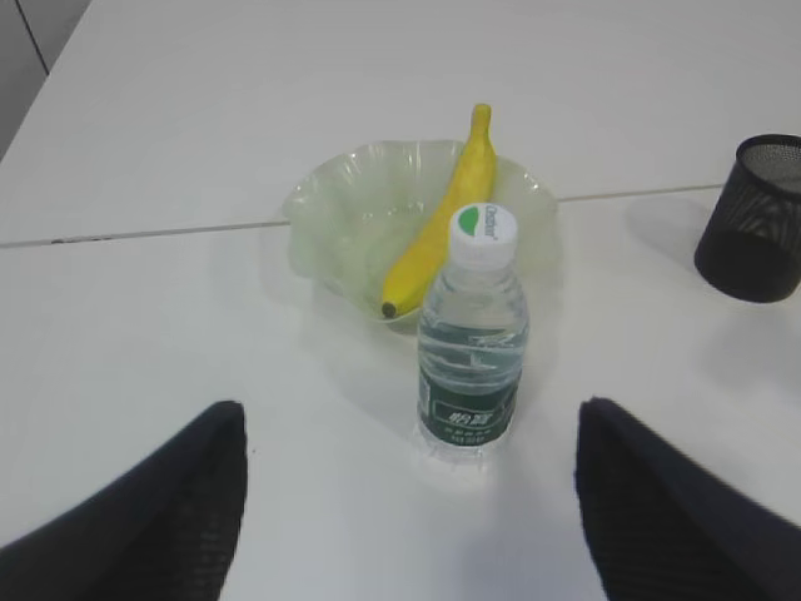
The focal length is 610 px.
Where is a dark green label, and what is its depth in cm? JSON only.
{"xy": [466, 420], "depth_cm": 34.7}
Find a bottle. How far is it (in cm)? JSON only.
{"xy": [473, 319], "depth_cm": 30.3}
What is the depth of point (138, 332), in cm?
46.9
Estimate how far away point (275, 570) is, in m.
0.343
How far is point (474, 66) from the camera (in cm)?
77.3
